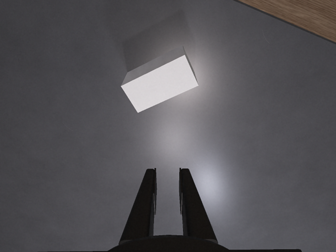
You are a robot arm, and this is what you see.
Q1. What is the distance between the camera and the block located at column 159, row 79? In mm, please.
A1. 248mm.

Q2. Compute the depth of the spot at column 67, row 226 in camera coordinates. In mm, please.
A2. It's 461mm away.

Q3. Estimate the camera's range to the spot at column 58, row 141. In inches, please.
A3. I'd estimate 13.7in.

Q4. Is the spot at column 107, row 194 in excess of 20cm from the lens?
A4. yes

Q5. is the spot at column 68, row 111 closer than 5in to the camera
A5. no

